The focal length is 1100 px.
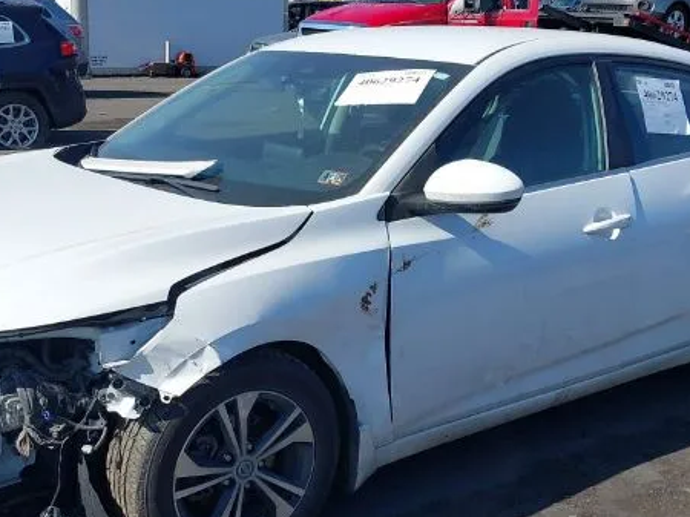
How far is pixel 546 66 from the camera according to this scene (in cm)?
452

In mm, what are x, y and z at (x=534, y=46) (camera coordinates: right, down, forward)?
(761, -850, 4529)

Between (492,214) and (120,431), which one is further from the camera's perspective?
(492,214)

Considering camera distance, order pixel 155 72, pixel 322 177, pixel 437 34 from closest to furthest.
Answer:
pixel 322 177, pixel 437 34, pixel 155 72

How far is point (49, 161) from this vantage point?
4681mm

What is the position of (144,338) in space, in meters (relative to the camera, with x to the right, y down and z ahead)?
(-0.60, 0.24, 3.27)

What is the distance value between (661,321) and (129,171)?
237 cm

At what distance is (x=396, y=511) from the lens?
13.5ft

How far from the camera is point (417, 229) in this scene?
386 cm

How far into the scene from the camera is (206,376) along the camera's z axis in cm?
331

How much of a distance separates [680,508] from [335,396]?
150 centimetres

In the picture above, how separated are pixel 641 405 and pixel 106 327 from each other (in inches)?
119

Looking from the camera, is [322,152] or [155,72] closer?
[322,152]

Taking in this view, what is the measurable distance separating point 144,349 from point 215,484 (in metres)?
0.54

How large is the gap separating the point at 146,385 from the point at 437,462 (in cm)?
172

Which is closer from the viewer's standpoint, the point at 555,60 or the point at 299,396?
the point at 299,396

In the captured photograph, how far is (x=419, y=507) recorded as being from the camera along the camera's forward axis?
13.6 feet

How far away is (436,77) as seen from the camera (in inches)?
168

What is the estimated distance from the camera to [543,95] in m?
4.50

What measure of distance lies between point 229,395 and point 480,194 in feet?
3.60

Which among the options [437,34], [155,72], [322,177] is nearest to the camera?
[322,177]

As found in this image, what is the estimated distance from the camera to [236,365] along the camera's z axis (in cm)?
341

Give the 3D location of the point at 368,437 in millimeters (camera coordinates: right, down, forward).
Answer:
(82, 623, 3794)
